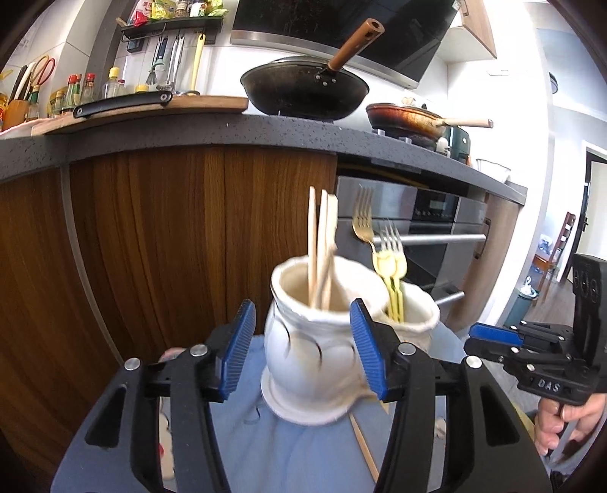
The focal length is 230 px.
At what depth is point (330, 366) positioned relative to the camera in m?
0.14

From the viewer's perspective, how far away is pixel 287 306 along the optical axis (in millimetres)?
141

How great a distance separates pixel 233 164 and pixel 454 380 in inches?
13.79

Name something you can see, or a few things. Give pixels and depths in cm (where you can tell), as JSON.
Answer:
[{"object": "loose chopstick", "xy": [364, 448]}, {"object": "chopstick jar", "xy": [304, 353], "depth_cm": 14.5}]

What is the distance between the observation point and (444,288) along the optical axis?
0.66 meters

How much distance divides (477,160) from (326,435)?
3.780ft

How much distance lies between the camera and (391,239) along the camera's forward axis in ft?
0.82

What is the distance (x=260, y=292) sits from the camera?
429mm

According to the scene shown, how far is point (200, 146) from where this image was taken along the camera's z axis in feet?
0.96

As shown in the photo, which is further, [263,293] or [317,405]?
[263,293]

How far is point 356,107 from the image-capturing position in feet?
1.88

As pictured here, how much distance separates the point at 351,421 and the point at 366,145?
39.0cm

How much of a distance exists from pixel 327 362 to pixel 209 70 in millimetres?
972

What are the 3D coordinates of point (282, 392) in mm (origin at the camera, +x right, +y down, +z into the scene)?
(-17, 133, 186)

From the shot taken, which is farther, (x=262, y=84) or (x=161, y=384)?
(x=262, y=84)

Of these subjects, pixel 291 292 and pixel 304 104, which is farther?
pixel 304 104

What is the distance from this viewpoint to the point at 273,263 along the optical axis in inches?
16.30

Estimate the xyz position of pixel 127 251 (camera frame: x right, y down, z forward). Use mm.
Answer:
(-288, 5, 311)
